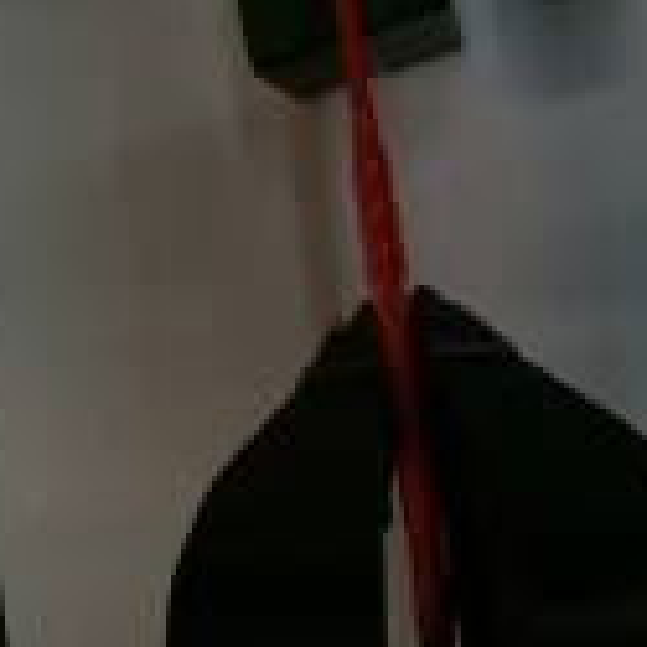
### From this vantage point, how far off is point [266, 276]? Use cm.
21.8

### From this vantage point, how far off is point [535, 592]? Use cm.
7.3

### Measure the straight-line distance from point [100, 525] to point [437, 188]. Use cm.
11.6

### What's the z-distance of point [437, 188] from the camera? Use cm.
20.6

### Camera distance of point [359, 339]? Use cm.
11.8

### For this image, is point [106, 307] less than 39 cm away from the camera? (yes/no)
Yes

